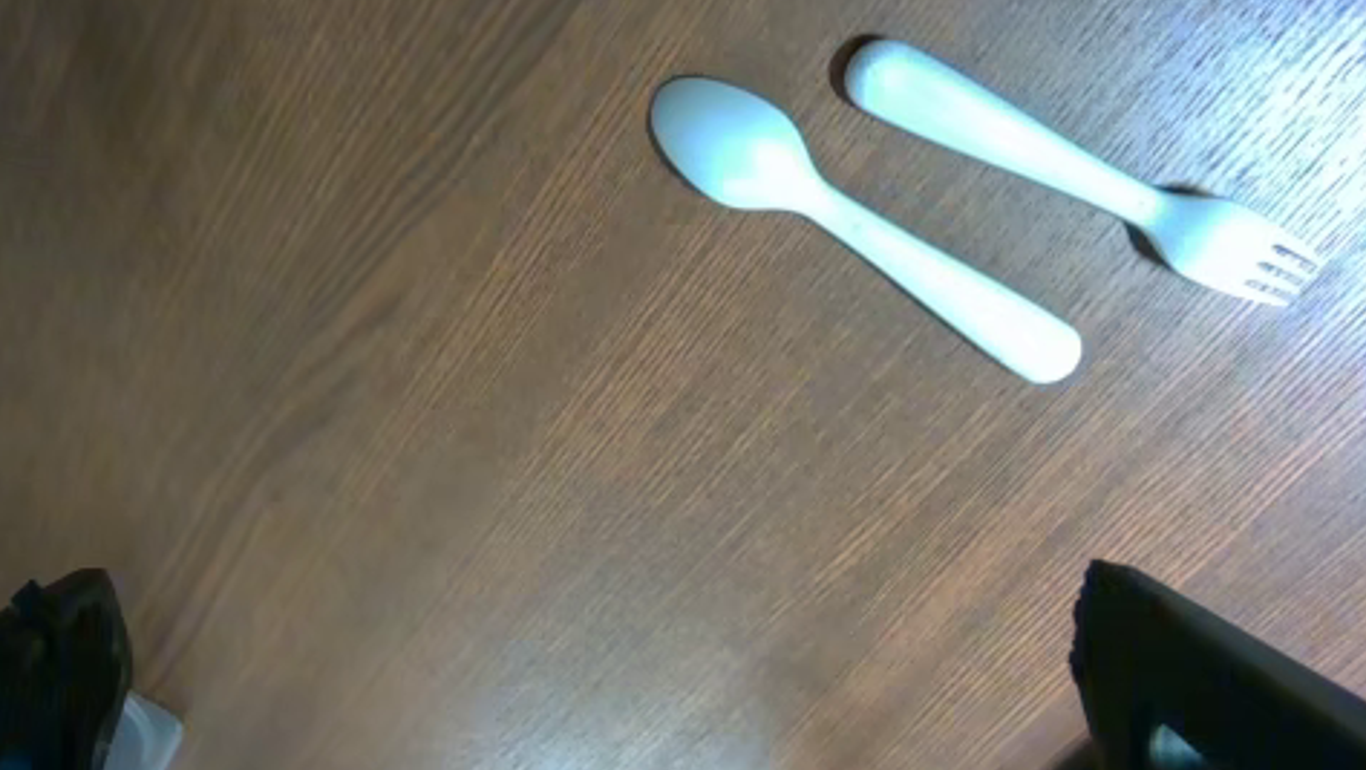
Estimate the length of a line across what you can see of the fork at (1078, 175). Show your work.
Physical span ≈ 15.8 cm
Edges: (848, 65), (1305, 285)
Apparent span = √((1305 - 848)² + (285 - 65)²) = 507 px
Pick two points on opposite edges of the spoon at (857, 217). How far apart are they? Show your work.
Physical span ≈ 15.7 cm
Edges: (655, 102), (1080, 345)
Apparent span = √((1080 - 655)² + (345 - 102)²) = 490 px
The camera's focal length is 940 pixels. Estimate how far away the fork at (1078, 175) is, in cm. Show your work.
Distance from the camera = focal length · physical span / apparent span = 940 · 15.8 / 507 = 29.3 cm
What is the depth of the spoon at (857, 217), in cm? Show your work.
Distance from the camera = focal length · physical span / apparent span = 940 · 15.7 / 490 = 30.1 cm
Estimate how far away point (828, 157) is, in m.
0.29
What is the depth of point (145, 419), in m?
0.35
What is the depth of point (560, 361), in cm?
32.4
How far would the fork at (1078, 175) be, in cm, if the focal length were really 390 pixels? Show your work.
Distance from the camera = focal length · physical span / apparent span = 390 · 15.8 / 507 = 12.2 cm
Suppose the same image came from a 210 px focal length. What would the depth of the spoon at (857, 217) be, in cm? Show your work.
Distance from the camera = focal length · physical span / apparent span = 210 · 15.7 / 490 = 6.7 cm
